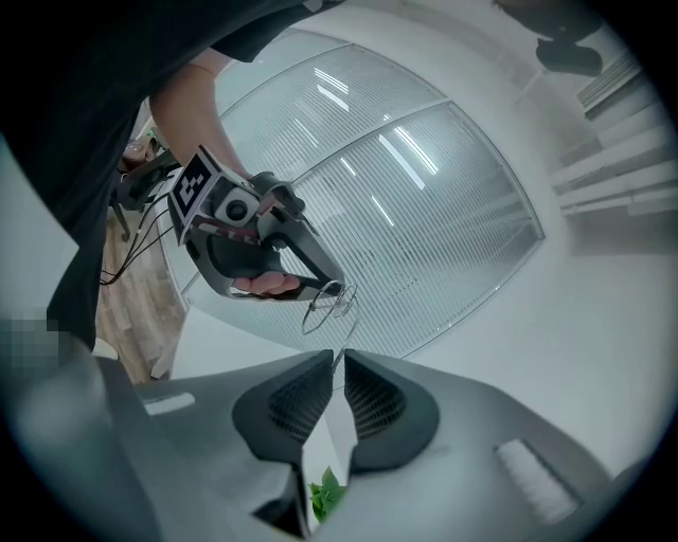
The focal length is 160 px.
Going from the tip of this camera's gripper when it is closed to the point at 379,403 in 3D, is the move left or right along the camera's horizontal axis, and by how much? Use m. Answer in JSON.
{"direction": "right", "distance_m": 0.027}

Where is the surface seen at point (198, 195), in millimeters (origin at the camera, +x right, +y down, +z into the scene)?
(-109, -58, 94)

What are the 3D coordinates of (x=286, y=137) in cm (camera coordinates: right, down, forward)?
(-29.3, -73.8, 71.5)

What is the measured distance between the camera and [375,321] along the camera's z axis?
72.9cm

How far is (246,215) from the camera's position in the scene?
12.7 cm

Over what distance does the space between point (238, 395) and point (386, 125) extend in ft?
3.46

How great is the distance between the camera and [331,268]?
16.1cm

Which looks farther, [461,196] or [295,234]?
[461,196]

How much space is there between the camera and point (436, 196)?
0.67 m

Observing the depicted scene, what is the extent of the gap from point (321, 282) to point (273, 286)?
0.162ft

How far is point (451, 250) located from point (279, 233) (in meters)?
0.80

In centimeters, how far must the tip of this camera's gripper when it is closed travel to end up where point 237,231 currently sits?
14.4

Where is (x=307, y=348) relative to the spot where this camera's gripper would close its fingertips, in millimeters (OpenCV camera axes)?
(-153, 349, 650)

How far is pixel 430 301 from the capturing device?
70.2 centimetres

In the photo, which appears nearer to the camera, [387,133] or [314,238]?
[314,238]

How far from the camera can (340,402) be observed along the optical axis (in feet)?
2.25

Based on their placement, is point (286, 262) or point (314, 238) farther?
point (286, 262)

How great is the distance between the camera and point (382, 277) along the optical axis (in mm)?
716

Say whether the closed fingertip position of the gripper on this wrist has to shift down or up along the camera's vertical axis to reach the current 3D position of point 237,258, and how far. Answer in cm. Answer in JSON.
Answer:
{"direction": "up", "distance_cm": 6.3}

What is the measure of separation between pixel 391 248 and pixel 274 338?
74.0cm

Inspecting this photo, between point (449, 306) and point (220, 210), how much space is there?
0.90m

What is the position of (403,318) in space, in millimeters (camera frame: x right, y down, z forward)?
(305, 232, 719)

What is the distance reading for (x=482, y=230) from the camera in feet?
2.14

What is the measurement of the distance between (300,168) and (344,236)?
0.42 metres

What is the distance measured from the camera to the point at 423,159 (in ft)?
2.17
